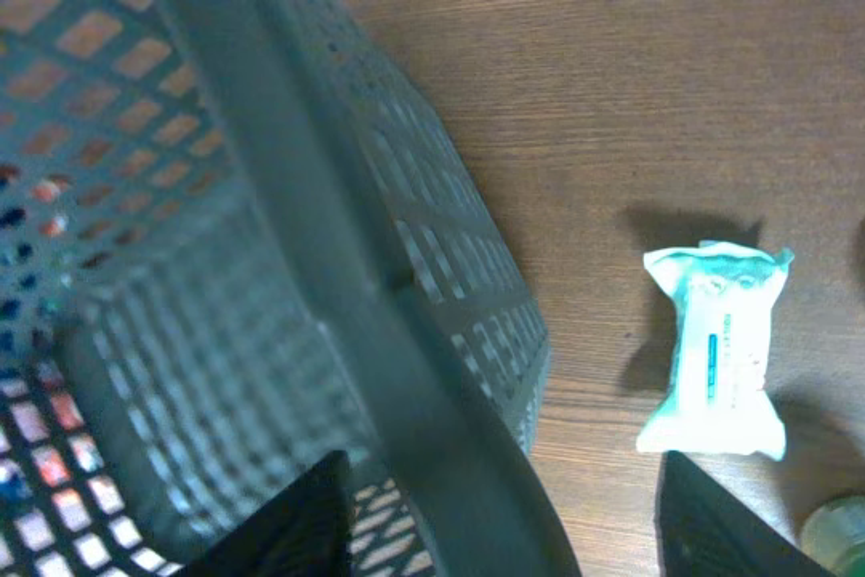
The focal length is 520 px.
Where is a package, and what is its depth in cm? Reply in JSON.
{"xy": [721, 279], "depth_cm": 28.5}
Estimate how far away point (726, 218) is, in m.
0.32
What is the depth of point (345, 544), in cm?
8.9
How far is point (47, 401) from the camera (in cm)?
37.2
